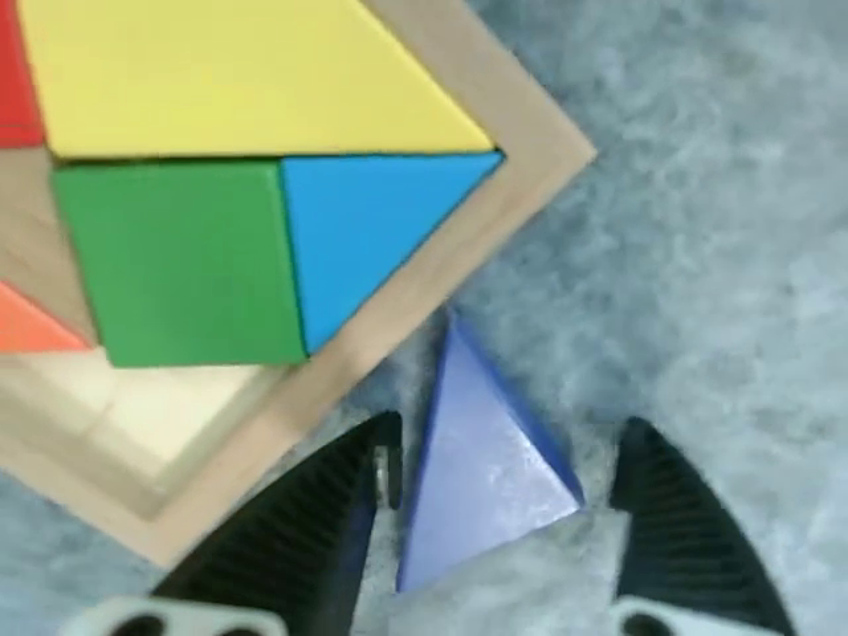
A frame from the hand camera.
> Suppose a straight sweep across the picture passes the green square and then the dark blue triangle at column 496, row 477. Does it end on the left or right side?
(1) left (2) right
2
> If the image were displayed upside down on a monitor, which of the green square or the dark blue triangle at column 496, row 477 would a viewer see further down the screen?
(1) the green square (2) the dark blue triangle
1
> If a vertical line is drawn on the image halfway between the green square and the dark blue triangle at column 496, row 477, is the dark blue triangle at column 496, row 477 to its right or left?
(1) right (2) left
1
